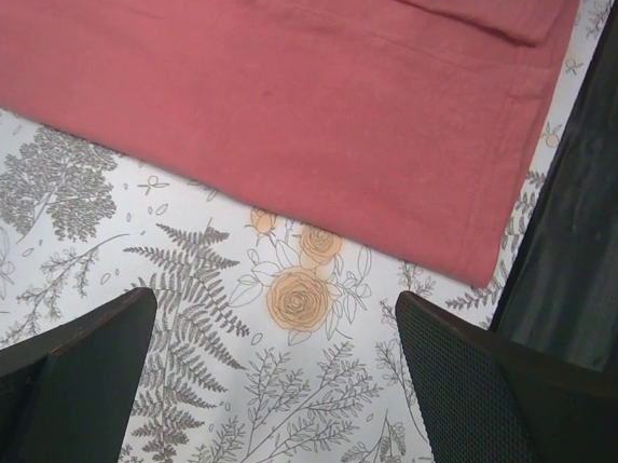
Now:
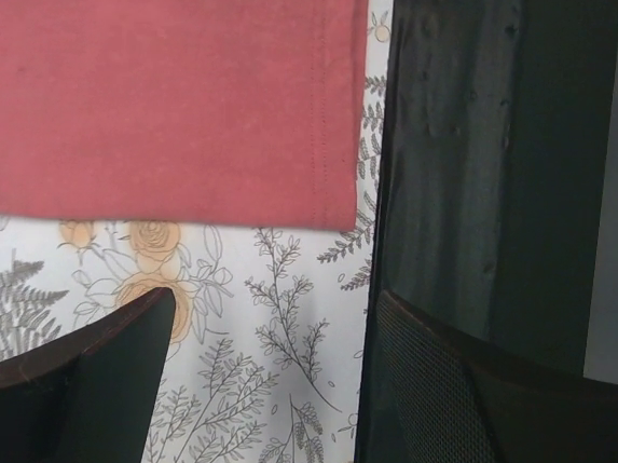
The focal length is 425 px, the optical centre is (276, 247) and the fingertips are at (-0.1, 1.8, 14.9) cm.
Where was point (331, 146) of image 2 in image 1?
[486, 215]
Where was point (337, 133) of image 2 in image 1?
[494, 206]
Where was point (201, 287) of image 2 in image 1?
[343, 294]
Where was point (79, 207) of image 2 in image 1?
[272, 201]
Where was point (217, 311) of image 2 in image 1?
[349, 317]
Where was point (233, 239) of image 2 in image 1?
[381, 264]
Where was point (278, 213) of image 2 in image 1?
[427, 254]
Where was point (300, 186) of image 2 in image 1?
[451, 239]
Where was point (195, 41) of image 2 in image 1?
[401, 107]
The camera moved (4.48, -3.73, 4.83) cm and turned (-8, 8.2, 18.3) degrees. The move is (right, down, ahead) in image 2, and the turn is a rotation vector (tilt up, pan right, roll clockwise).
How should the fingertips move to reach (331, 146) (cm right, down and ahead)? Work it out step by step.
Match in image 1: (486, 215)
Lens distortion: small
Corrected for the turn = (486, 215) rotated by (8, -8.2, -18.3) degrees = (392, 105)
Disparity in x = 392 - 331 = 61 px
Pixels from centre = 392 - 276 = 116 px
Depth = (focal length · move right - pixels from centre · move ahead) / disparity = (425 · 4.48 - 116 · 4.83) / 61 = (1904 - 560.28) / 61 = 1343.72 / 61 = 22.0 cm
Right of the camera = (x - centre x) · depth / focal length = (331 - 276) · 22.0 / 425 = 2.8 cm
Down from the camera = (y - centre y) · depth / focal length = (146 - 247) · 22.0 / 425 = -5.2 cm
From the fingertips = (right, down, depth) - fingertips = (2.8, -5.2, 22.0) - (-0.1, 1.8, 14.9) = (2.9, -7.0, 7.1) cm
Between the fingers? no
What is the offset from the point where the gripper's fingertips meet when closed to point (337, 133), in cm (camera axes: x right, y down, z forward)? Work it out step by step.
Match in image 1: (494, 206)
Lens distortion: small
Corrected for the turn = (494, 206) rotated by (8, -8.2, -18.3) degrees = (397, 94)
Disparity in x = 397 - 337 = 60 px
Pixels from centre = 397 - 276 = 121 px
Depth = (focal length · move right - pixels from centre · move ahead) / disparity = (425 · 4.48 - 121 · 4.83) / 60 = (1904 - 584.43) / 60 = 1319.57 / 60 = 22.0 cm
Right of the camera = (x - centre x) · depth / focal length = (337 - 276) · 22.0 / 425 = 3.2 cm
Down from the camera = (y - centre y) · depth / focal length = (133 - 247) · 22.0 / 425 = -5.9 cm
From the fingertips = (right, down, depth) - fingertips = (3.2, -5.9, 22.0) - (-0.1, 1.8, 14.9) = (3.3, -7.7, 7.1) cm
Between the fingers? no
